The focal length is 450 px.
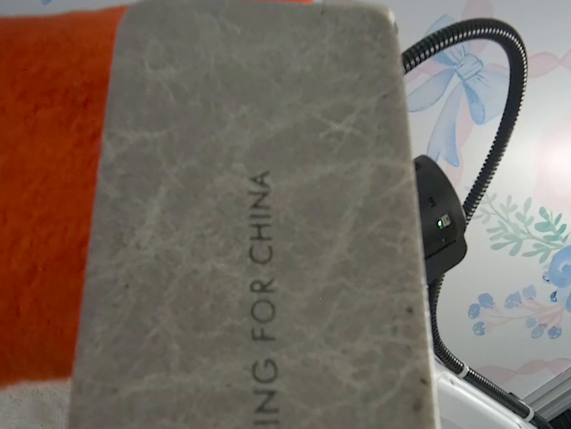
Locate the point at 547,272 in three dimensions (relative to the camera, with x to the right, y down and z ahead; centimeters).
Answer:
(39.0, 8.7, 70.5)

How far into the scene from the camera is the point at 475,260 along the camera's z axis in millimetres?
703

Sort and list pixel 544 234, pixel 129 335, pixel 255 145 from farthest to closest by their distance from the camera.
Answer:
pixel 544 234, pixel 255 145, pixel 129 335

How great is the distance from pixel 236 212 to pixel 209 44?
4.2 cm

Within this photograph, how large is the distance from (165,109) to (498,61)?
66.0cm

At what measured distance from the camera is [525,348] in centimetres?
72.7

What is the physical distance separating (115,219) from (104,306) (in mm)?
17

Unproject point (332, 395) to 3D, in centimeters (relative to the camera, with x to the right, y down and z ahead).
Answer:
(0.8, 2.9, 7.4)

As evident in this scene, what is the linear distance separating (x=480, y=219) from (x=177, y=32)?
0.662 metres

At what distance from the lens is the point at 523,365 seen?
732mm

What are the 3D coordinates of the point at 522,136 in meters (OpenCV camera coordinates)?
(0.324, -0.094, 0.674)

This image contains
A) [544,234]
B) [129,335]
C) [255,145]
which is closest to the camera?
[129,335]

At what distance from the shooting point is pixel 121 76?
0.105m

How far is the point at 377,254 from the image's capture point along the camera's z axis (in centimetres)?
8.6

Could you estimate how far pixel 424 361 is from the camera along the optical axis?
0.255ft

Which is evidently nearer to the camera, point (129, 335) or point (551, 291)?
point (129, 335)

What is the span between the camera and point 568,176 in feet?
2.235

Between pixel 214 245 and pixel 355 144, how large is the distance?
0.036m

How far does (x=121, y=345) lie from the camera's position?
0.075 metres

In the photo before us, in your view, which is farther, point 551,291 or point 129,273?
point 551,291

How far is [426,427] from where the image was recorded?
7.3cm

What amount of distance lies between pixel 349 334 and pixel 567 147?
71.1 centimetres
